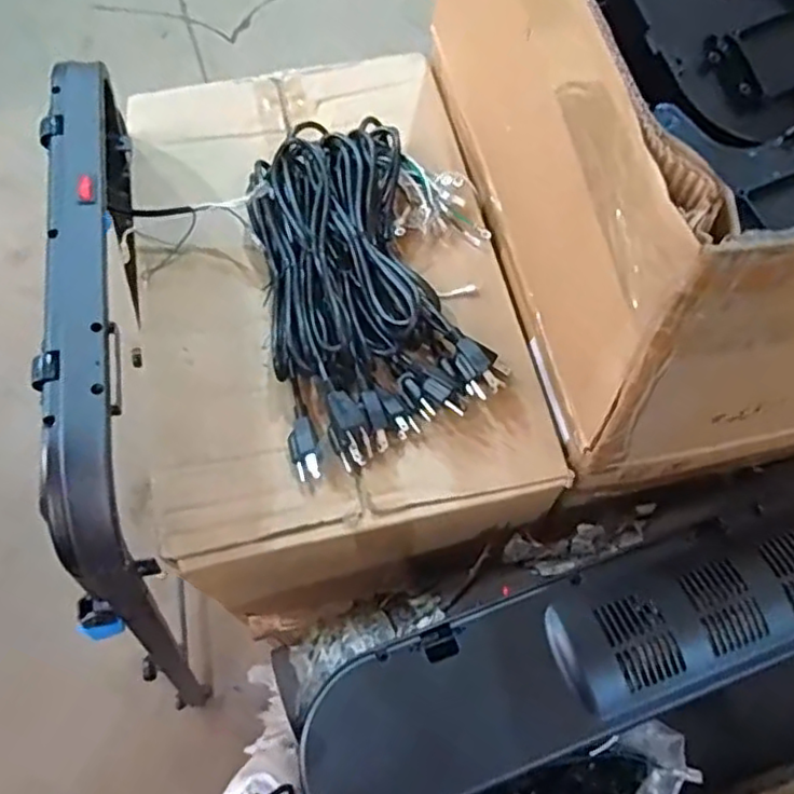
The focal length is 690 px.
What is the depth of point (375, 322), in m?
0.617
